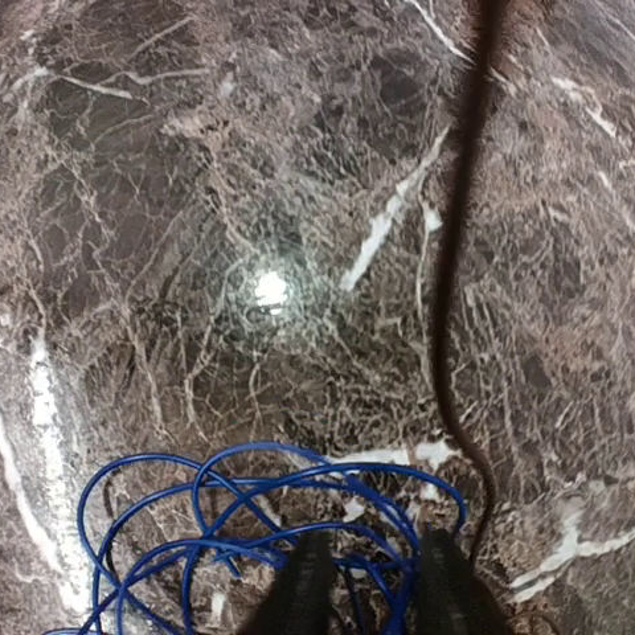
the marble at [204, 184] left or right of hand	left
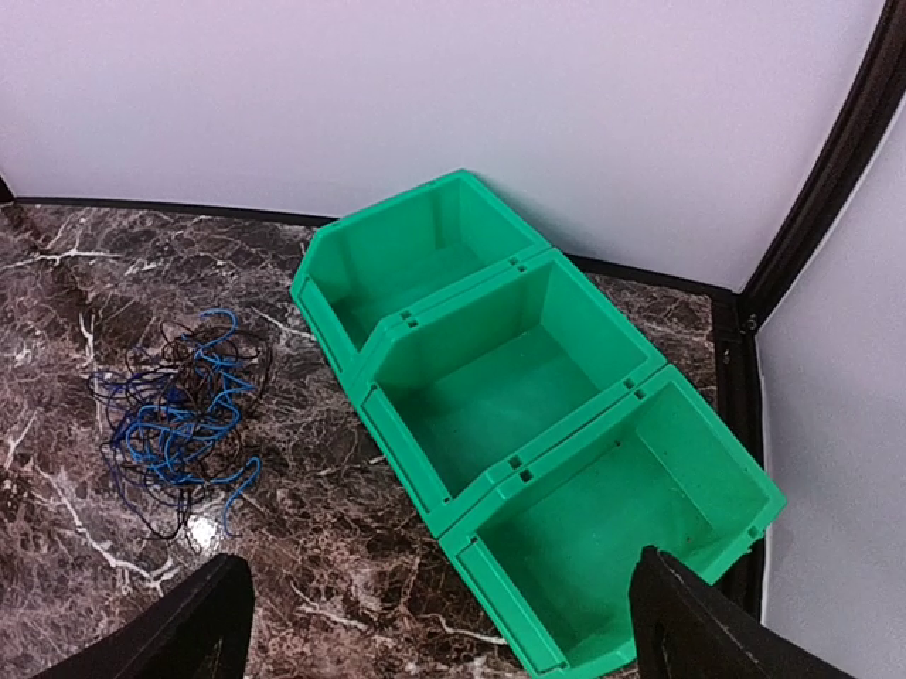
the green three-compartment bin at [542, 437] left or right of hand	right
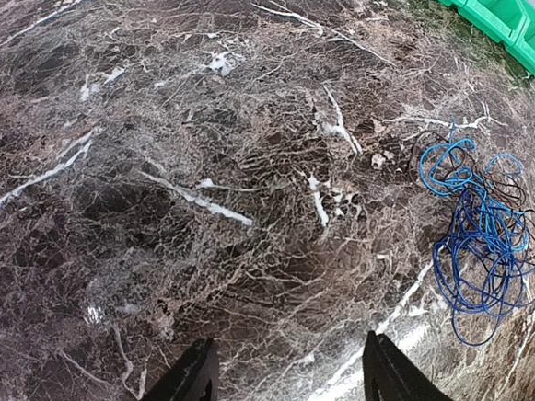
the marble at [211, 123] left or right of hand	left
